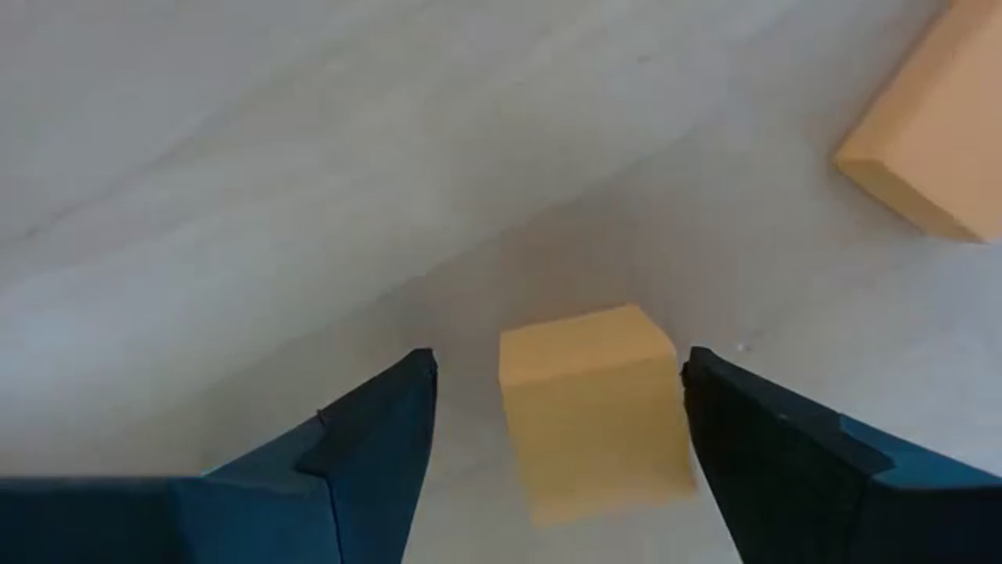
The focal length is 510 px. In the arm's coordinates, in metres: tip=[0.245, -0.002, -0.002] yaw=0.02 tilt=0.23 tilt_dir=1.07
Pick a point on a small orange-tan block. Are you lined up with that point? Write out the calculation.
Small orange-tan block: pixel (595, 411)
Where the gripper would land: (552, 376)
Gap right in the picture ≈ 0.004 m
Gap up in the picture ≈ 0.000 m
Picture right, in the arm's axes = (cos(yaw), sin(yaw)) = (cos(0.02), sin(0.02)) = (1.000, 0.020)
Picture up, in the arm's axes = (-sin(yaw), cos(yaw)) = (-0.020, 1.000)
Move = gap right * picture right + gap up * picture up = 0.004 * (1.000, 0.020) + 0.000 * (-0.020, 1.000) = (0.004, 0.000) m
Target = tip + move = (0.245, -0.002) + (0.004, 0.000) = (0.249, -0.002) m
Distance to move = sqrt(0.004^2 + 0.000^2) = 0.004 m
Lined up (within 0.02 m)? 0.004 < 0.02, so yes
